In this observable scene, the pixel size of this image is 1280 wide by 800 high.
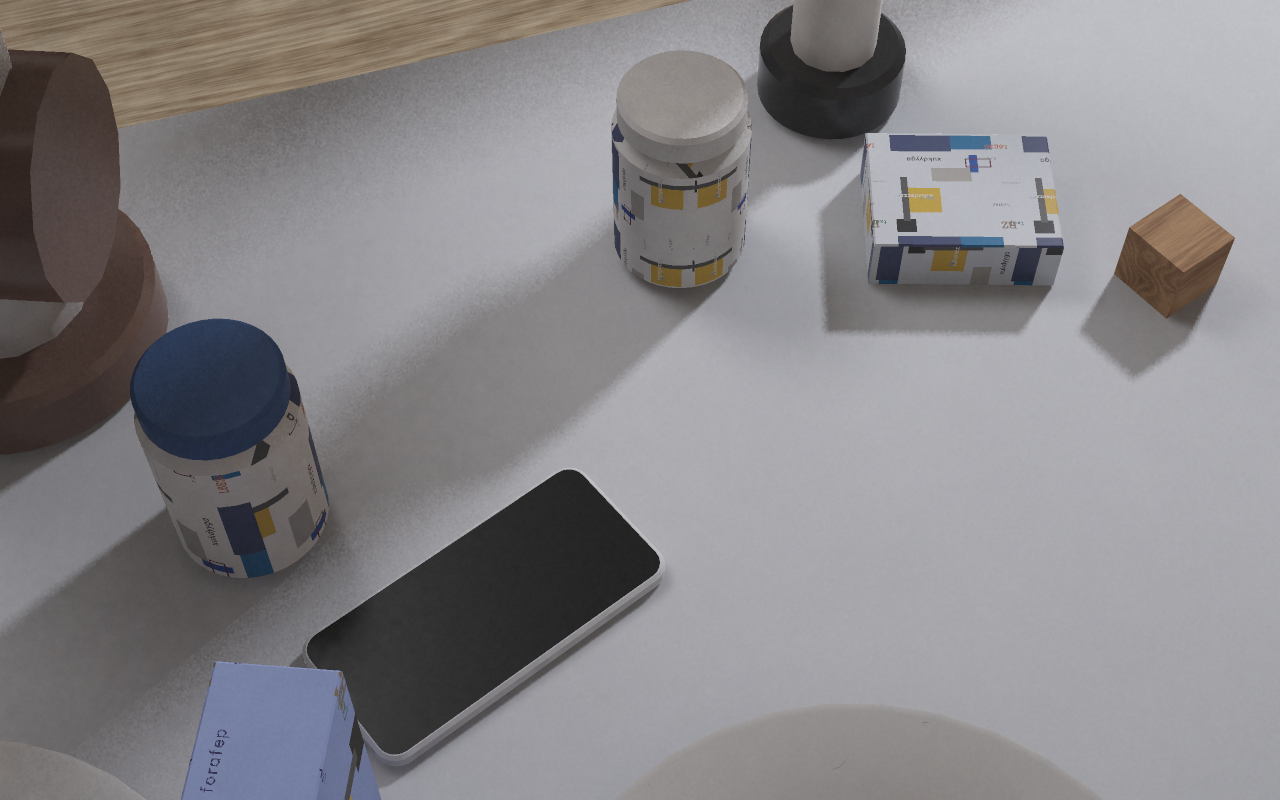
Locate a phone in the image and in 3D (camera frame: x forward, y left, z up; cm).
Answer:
[485,613], at (73.7, 6.3, -8.7)

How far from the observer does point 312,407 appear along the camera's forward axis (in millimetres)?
806

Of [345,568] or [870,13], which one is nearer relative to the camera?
[345,568]

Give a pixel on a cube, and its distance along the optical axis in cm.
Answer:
[1173, 255], 81.1 cm

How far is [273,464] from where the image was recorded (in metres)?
0.70

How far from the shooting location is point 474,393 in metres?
0.81

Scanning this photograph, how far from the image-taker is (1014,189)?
2.759ft

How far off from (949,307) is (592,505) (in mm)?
198

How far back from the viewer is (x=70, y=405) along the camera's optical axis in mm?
778

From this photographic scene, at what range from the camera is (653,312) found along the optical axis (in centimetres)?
83.6

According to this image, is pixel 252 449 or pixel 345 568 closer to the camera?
pixel 252 449

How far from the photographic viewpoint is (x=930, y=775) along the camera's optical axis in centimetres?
68.7

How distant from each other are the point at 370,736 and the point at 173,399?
151 mm

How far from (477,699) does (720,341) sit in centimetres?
20.9

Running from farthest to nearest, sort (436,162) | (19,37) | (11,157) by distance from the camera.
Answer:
(19,37) → (436,162) → (11,157)

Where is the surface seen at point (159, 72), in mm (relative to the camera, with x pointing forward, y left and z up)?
(1987, 526, 359)

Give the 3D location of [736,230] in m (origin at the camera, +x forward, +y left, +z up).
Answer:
(0.824, -0.044, 0.077)

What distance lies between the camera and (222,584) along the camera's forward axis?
2.475 feet

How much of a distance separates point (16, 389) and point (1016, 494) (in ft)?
1.41
